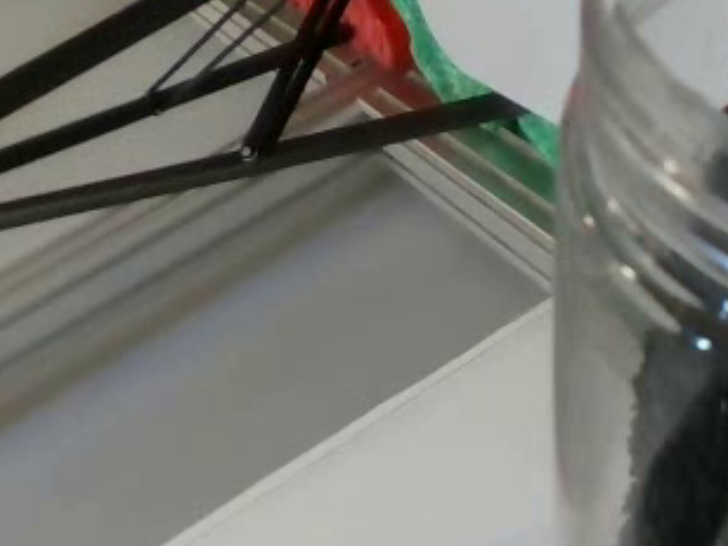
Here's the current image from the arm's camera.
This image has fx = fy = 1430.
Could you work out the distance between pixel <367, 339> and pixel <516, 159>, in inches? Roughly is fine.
They're about 6 inches apart.
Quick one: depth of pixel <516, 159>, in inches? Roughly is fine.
I'd say 39 inches.
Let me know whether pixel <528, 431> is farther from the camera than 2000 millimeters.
No
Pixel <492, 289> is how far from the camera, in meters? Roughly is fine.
0.99 meters from the camera.
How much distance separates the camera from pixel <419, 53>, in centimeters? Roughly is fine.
105 centimeters from the camera.
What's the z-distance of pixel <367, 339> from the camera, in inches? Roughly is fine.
About 39 inches from the camera.
